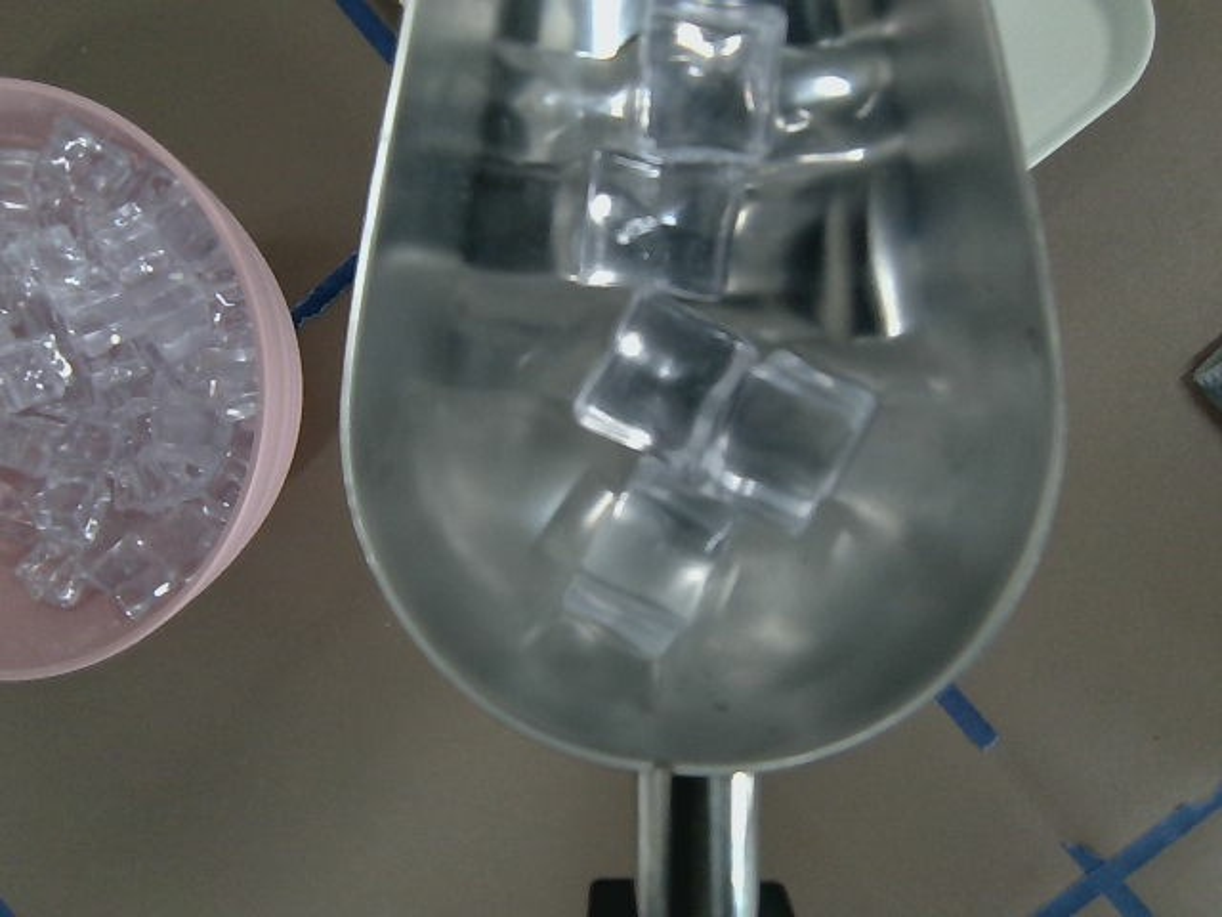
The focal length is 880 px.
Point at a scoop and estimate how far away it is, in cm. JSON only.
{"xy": [881, 258], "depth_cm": 16.2}
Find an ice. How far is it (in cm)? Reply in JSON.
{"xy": [673, 362], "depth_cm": 14.6}
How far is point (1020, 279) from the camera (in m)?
0.154
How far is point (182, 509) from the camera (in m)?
0.320
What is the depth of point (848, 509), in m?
0.144
